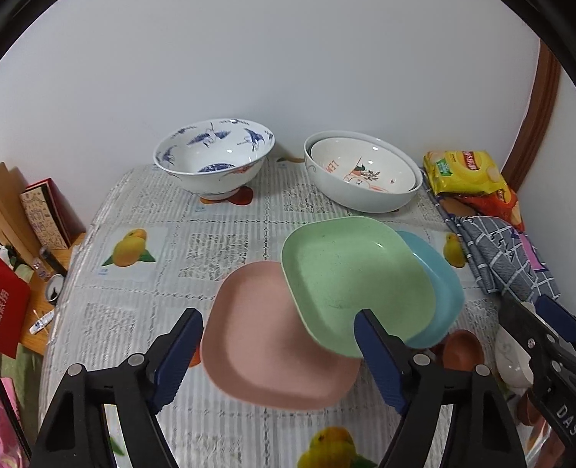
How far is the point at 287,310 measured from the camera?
0.746 ft

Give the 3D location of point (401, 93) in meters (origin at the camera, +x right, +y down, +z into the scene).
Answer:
(0.217, -0.270, 0.355)

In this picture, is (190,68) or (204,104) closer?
(190,68)

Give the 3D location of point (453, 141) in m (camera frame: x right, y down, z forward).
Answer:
(0.384, -0.222, 0.419)

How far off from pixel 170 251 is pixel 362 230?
0.234 m

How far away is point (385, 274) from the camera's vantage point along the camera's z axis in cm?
23.1

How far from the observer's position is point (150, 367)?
0.196 feet

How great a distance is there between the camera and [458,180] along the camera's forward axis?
1.169 ft

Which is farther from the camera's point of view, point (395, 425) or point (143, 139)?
point (143, 139)

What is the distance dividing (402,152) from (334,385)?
0.383 m

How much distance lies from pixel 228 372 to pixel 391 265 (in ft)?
0.638

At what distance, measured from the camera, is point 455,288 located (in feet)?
0.786

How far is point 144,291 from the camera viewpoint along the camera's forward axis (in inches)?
9.13

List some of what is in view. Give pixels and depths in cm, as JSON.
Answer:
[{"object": "pink plate", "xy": [267, 351], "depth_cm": 20.3}]

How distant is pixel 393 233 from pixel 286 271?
129mm

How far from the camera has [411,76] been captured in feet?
1.070

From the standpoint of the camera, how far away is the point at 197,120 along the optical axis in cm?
37.3
